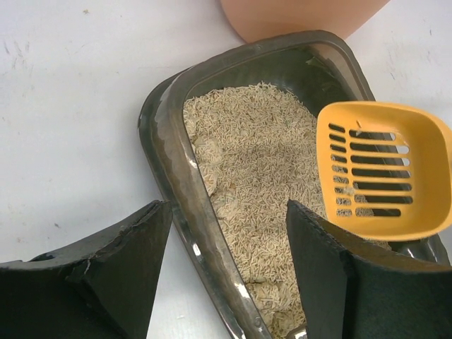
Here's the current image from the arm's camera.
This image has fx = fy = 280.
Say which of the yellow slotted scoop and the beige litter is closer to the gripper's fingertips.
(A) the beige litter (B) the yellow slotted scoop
(B) the yellow slotted scoop
